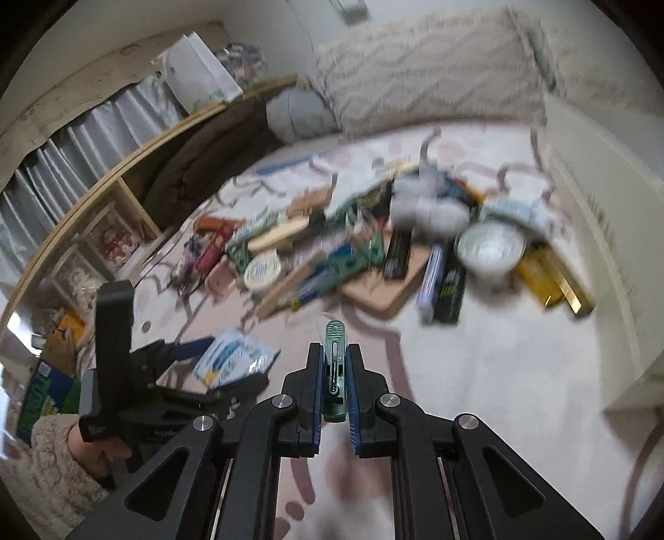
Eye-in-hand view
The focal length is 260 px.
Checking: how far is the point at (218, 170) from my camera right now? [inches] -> I'd estimate 28.6 in.
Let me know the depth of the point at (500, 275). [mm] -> It's about 167 mm away.
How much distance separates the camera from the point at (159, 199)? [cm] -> The point at (159, 199) sits about 60.8 cm away.
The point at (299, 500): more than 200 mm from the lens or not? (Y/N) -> N.
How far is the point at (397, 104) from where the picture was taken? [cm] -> Looks like 56.1 cm.
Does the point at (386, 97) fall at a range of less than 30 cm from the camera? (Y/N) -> N.
